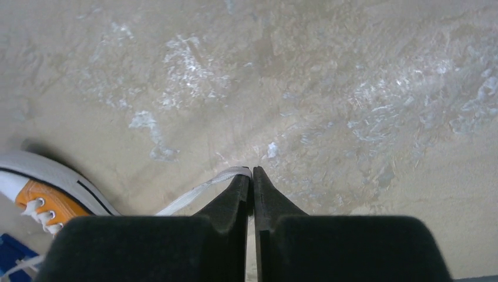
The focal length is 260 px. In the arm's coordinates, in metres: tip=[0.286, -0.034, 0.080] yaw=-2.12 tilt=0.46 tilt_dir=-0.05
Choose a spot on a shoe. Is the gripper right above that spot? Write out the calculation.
Shoe: pixel (57, 197)
Spot straight below the gripper: (272, 123)
Error right in the picture ≈ -0.226 m
Error up in the picture ≈ -0.095 m
Picture right, in the arm's axes = (cos(yaw), sin(yaw)) = (cos(-2.12), sin(-2.12)) = (-0.522, -0.853)
Picture up, in the arm's axes = (-sin(yaw), cos(yaw)) = (0.853, -0.522)
Move = error right × picture right + error up × picture up = -0.226 × (-0.522, -0.853) + (-0.095) × (0.853, -0.522) = (0.037, 0.242) m
Target = tip + move = (0.286, -0.034) + (0.037, 0.242) = (0.323, 0.208) m
Length of the move = √(0.037² + 0.242²) = 0.245 m
Lined up (within 0.02 m)? 0.245 ≥ 0.02, so no
